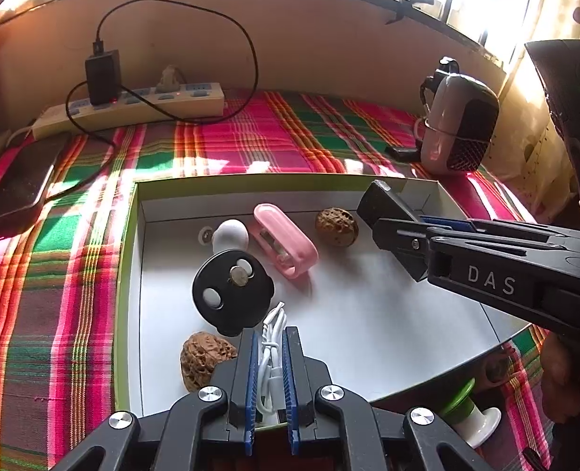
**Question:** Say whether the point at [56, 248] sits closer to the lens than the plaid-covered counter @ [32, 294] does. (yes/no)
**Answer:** No.

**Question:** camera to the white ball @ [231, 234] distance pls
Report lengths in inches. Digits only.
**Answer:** 6.3

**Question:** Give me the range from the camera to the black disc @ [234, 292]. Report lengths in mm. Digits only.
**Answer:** 138

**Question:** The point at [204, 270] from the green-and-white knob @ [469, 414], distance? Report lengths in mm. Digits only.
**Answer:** 155

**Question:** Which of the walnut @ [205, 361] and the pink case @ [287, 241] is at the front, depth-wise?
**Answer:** walnut

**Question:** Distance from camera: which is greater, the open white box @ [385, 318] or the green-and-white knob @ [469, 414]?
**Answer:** open white box

